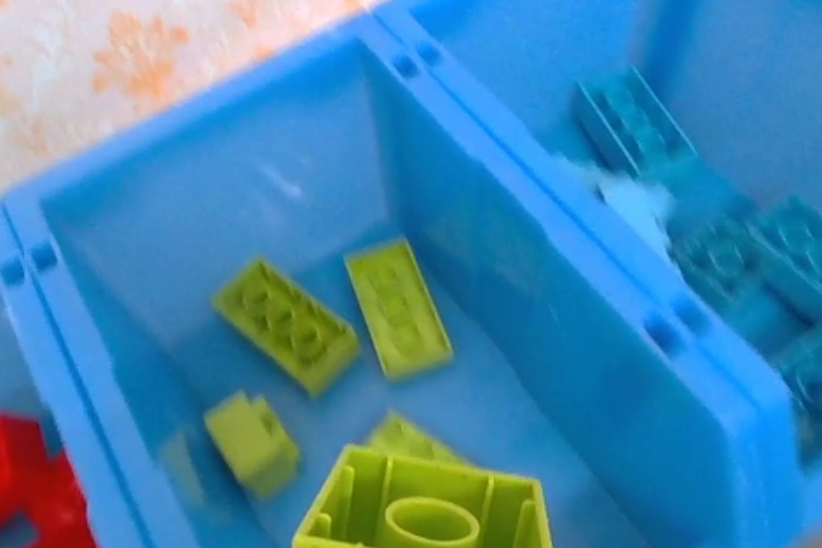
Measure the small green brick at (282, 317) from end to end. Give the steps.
Actual size ~ 6.7 cm
Opposite edges: (237, 277), (343, 371)
Size in pixels = sqrt((343 - 237)**2 + (371 - 277)**2) = 142 px
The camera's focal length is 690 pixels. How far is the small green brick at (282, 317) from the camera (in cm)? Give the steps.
Depth = focal length * actual size / size in pixels = 690 * 6.7 / 142 = 32.6 cm
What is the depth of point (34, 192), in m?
0.237
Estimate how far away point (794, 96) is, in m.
0.288
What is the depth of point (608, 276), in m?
0.202
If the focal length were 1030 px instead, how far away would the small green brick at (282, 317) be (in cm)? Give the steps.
Depth = focal length * actual size / size in pixels = 1030 * 6.7 / 142 = 48.6 cm
